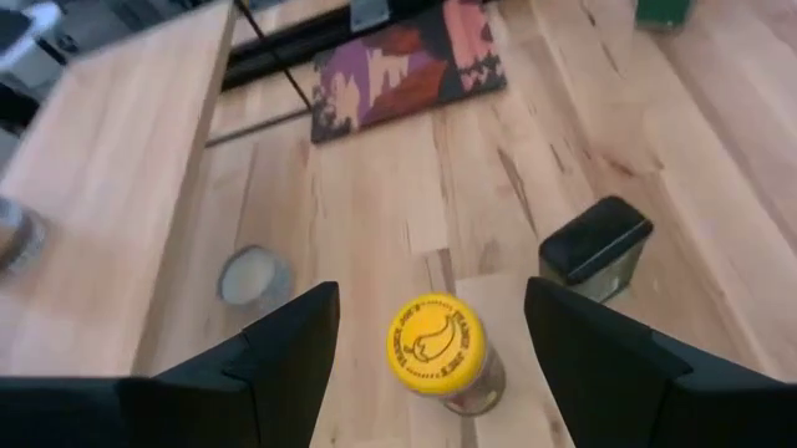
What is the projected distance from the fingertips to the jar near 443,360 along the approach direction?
approximately 0.057 m

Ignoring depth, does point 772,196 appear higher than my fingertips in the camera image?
yes

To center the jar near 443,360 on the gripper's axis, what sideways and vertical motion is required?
0.009 m right / 0.065 m down

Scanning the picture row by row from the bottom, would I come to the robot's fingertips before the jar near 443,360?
no

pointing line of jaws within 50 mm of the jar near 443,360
no

